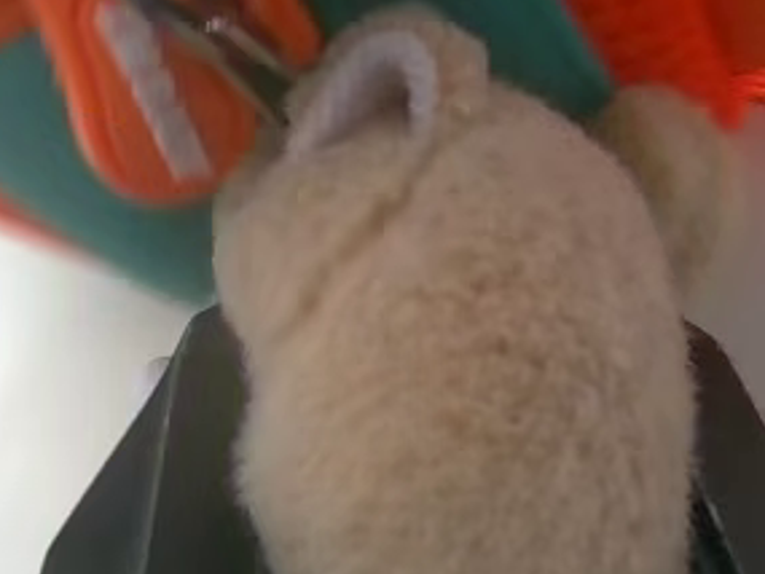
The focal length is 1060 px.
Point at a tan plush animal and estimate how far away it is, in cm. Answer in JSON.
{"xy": [473, 478], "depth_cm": 5.4}
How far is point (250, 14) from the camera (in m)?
0.070
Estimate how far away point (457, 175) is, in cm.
6.0
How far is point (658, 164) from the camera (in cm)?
8.6
